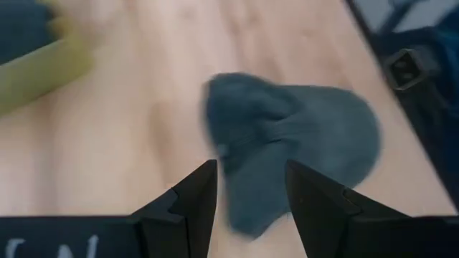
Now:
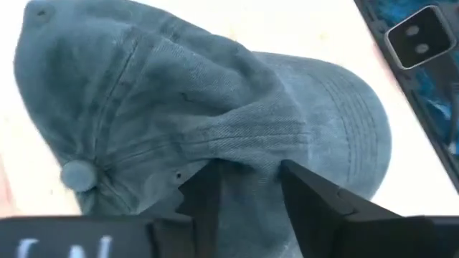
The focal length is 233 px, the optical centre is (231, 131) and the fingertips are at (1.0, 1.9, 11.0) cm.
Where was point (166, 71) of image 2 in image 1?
[255, 103]
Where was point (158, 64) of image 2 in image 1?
[252, 100]
